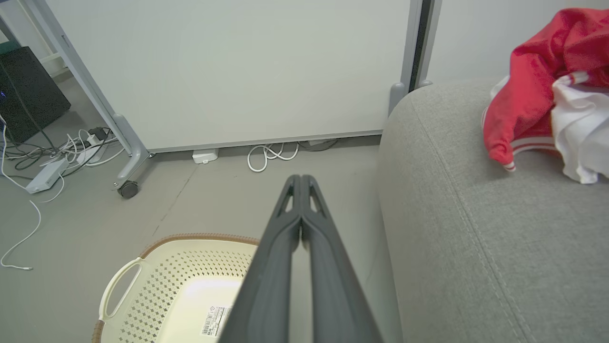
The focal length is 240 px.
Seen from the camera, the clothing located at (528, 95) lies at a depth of 211 millimetres.
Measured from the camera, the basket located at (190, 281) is 537 millimetres away.
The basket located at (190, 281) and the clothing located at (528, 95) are 666 millimetres apart.
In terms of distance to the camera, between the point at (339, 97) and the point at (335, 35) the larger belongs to the point at (339, 97).
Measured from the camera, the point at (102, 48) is 655 millimetres away.
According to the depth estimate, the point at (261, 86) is 713 millimetres from the camera.
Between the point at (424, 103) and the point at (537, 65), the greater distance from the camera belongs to the point at (424, 103).
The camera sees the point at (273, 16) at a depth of 585 millimetres.
